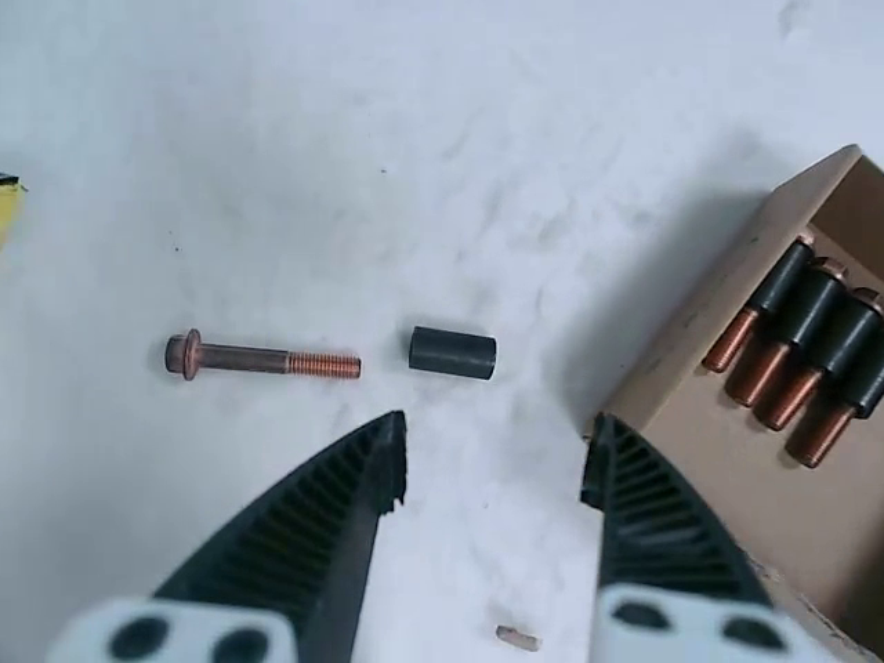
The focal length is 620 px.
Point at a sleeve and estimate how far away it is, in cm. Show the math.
Pixel: (453, 351)
Edge pixels: (409, 346), (495, 360)
Size in pixels = √((495 - 409)² + (360 - 346)²) = 87 px
Actual size ≈ 3.5 cm
Distance from the camera = focal length × actual size / size in pixels = 620 × 3.5 / 87 = 24.9 cm
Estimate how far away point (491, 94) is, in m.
0.282
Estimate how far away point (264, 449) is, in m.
0.252
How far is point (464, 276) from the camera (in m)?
0.268
